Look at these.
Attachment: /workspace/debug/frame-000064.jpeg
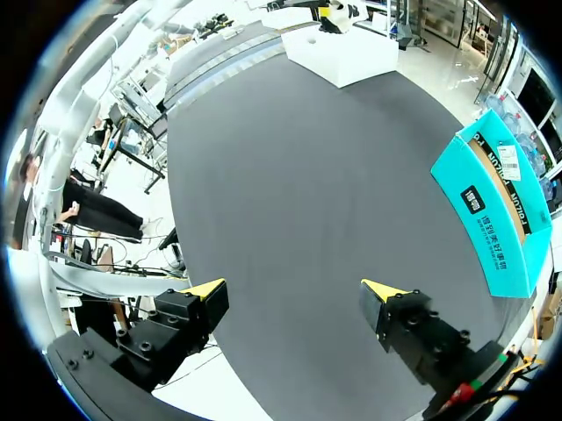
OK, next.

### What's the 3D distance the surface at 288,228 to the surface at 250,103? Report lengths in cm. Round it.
49 cm

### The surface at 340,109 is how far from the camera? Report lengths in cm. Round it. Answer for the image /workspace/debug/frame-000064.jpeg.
47 cm

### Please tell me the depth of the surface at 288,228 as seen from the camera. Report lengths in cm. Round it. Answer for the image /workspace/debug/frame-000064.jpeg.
41 cm

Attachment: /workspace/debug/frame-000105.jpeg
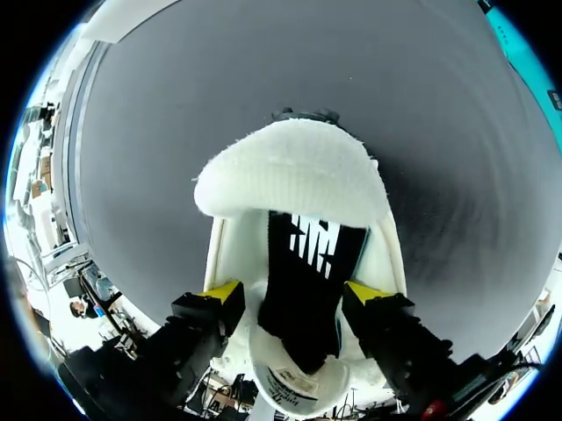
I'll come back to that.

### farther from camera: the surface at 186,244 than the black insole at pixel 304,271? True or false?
True

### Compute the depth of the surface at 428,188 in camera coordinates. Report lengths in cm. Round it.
13 cm

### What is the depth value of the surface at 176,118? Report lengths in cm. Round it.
14 cm

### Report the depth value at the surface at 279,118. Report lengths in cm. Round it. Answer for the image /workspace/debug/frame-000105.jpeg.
13 cm

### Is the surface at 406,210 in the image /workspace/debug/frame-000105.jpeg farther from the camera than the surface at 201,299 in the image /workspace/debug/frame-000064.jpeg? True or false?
True

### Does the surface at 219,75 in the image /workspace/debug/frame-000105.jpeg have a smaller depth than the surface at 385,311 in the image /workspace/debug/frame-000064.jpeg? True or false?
False

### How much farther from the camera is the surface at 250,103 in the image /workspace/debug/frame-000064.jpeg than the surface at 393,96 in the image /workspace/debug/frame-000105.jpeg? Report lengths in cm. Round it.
46 cm

